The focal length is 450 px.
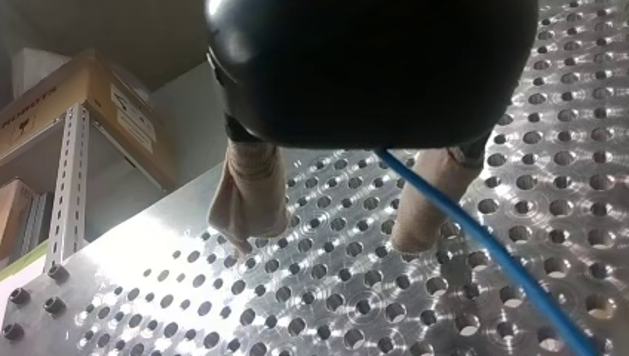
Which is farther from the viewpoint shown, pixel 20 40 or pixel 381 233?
pixel 20 40

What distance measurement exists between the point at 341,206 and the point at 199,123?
5.591ft

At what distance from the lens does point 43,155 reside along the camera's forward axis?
4.222ft

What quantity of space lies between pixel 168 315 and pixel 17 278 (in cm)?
76.0

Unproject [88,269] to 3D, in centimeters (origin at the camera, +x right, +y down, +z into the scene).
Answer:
(-15.1, 5.0, 29.4)

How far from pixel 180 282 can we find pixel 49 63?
1863mm

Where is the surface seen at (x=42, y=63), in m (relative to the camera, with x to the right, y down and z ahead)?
(-1.061, -0.494, 1.728)

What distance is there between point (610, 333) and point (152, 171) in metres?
1.459

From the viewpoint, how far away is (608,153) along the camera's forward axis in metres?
0.193

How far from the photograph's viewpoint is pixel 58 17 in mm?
1911

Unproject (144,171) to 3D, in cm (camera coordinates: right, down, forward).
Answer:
(-55.5, -6.6, 143.3)

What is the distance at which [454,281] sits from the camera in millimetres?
183

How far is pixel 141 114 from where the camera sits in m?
1.655

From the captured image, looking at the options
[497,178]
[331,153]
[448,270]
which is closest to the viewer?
[448,270]

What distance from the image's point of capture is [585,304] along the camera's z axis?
0.515 ft

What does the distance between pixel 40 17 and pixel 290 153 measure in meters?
2.086

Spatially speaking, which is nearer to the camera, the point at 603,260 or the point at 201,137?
the point at 603,260

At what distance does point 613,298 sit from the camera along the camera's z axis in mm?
154

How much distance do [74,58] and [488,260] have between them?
177.7 cm

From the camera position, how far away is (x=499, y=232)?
189 millimetres

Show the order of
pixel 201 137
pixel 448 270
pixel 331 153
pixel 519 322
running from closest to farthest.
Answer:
pixel 519 322 → pixel 448 270 → pixel 331 153 → pixel 201 137

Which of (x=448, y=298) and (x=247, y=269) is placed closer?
(x=448, y=298)

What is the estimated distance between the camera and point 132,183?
143.6 cm
